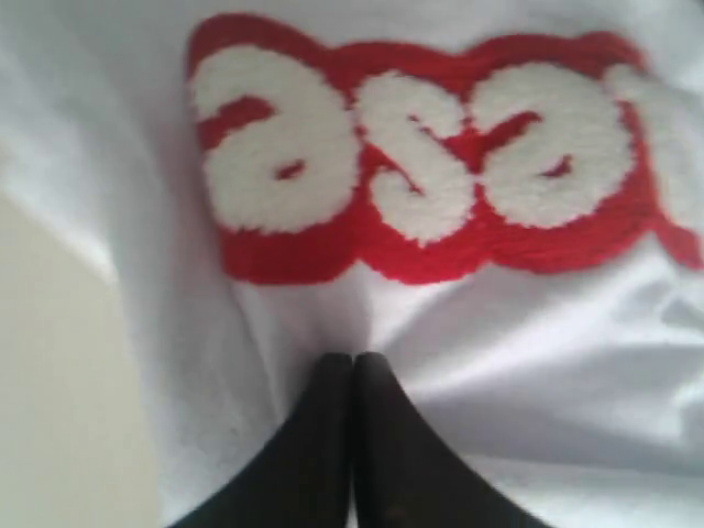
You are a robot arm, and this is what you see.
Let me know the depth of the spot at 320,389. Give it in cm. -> 9.7
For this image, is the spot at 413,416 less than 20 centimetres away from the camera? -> Yes
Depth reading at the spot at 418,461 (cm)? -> 7.6
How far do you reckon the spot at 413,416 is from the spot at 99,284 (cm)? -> 11.8
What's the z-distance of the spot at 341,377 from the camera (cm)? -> 10.3
